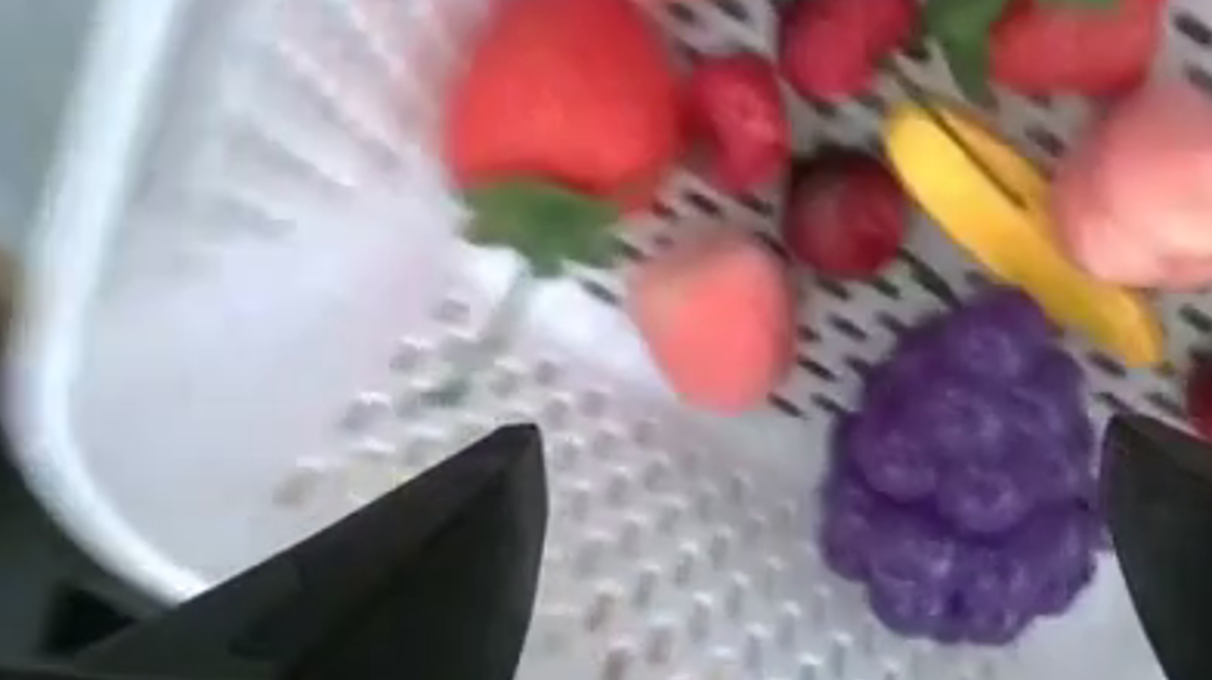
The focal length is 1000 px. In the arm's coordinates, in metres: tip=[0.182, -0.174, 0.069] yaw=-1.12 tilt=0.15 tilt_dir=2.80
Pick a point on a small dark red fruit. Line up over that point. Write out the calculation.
Small dark red fruit: at (845, 199)
Spot straight below the gripper: (831, 227)
Offset right in the picture ≈ 0.002 m
Offset up in the picture ≈ 0.005 m
Picture right, in the arm's axes = (cos(yaw), sin(yaw)) = (cos(-1.12), sin(-1.12)) = (0.436, -0.900)
Picture up, in the arm's axes = (-sin(yaw), cos(yaw)) = (0.900, 0.436)
Move = offset right * picture right + offset up * picture up = 0.002 * (0.436, -0.900) + 0.005 * (0.900, 0.436) = (0.005, 0.000) m
New position = tip + move = (0.182, -0.174) + (0.005, 0.000) = (0.187, -0.174) m
Distance to move = sqrt(0.005^2 + 0.000^2) = 0.005 m
Lined up already (within 0.02 m)? 0.005 < 0.02, so yes
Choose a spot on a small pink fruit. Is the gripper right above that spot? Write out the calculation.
Small pink fruit: at (706, 292)
Spot straight below the gripper: (831, 227)
Offset right in the picture ≈ -0.022 m
Offset up in the picture ≈ -0.011 m
Picture right, in the arm's axes = (cos(yaw), sin(yaw)) = (cos(-1.12), sin(-1.12)) = (0.436, -0.900)
Picture up, in the arm's axes = (-sin(yaw), cos(yaw)) = (0.900, 0.436)
Move = offset right * picture right + offset up * picture up = -0.022 * (0.436, -0.900) + (-0.011) * (0.900, 0.436) = (-0.019, 0.015) m
New position = tip + move = (0.182, -0.174) + (-0.019, 0.015) = (0.163, -0.159) m
Distance to move = sqrt((-0.019)^2 + 0.015^2) = 0.024 m
Lined up (within 0.02 m)? 0.024 >= 0.02, so no
